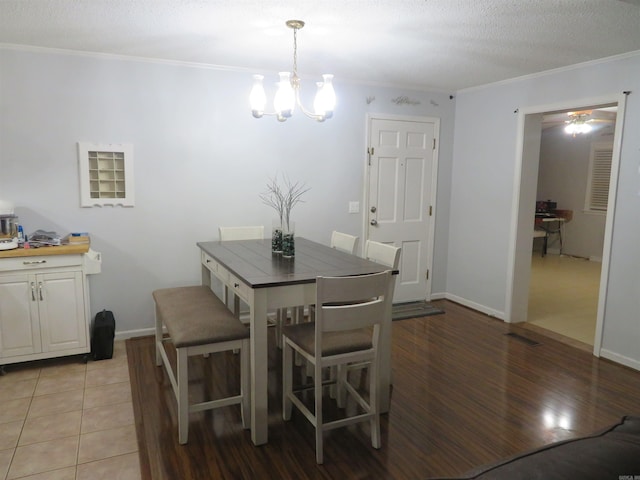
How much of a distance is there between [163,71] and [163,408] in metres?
2.67

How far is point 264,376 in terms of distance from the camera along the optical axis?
240 cm

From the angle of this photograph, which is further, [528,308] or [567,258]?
[567,258]

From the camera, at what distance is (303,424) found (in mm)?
2605

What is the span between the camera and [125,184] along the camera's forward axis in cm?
374

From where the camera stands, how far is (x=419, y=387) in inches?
121

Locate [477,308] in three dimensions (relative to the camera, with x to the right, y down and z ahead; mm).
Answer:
(1697, 738, 4816)

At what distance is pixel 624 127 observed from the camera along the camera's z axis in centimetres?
339

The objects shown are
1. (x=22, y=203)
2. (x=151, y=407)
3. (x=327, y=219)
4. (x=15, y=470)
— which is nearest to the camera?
(x=15, y=470)

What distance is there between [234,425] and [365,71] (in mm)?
3115

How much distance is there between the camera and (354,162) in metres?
4.60

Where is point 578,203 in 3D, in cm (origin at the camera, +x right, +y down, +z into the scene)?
(474, -67, 820)

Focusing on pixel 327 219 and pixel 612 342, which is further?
pixel 327 219

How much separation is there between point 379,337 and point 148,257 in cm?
239

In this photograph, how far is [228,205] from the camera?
4.15 meters

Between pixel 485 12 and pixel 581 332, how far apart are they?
3.12 metres

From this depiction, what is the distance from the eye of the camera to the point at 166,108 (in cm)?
380

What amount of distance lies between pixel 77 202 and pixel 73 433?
6.18 feet

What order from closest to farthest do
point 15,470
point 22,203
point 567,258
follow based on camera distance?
1. point 15,470
2. point 22,203
3. point 567,258

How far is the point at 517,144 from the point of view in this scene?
427cm

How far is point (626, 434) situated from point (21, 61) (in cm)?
416

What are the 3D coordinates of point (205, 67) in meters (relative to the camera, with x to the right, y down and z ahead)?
(-0.99, -1.50, 3.88)

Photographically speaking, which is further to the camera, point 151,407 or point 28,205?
point 28,205
